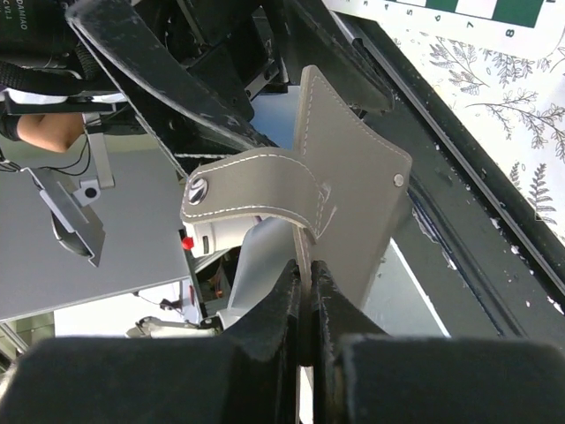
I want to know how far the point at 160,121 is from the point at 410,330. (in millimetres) About 360 millimetres.
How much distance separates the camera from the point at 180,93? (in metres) About 0.166 metres.
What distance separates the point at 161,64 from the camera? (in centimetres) About 16.4 centimetres.
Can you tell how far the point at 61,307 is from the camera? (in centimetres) About 214.8 centimetres.
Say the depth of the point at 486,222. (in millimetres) About 308 millimetres.
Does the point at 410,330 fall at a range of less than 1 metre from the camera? Yes.
